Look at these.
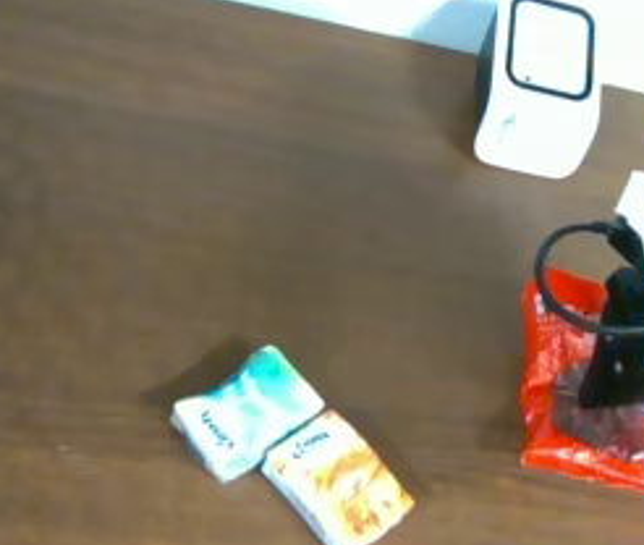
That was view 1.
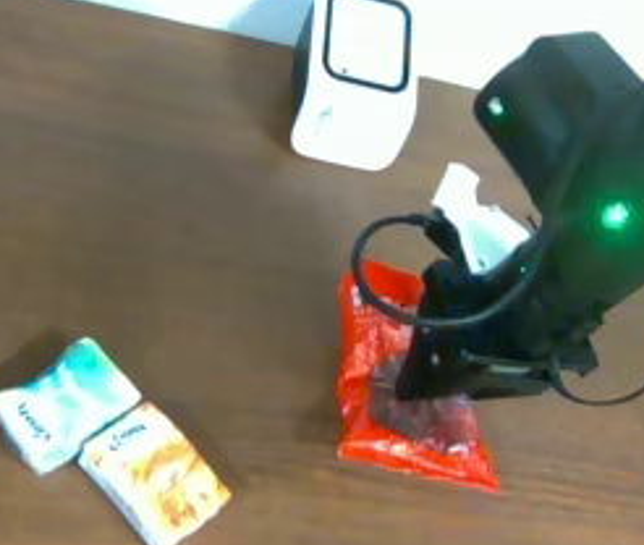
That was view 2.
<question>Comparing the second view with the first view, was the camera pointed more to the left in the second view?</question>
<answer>no</answer>
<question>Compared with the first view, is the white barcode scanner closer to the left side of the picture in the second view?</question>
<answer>yes</answer>
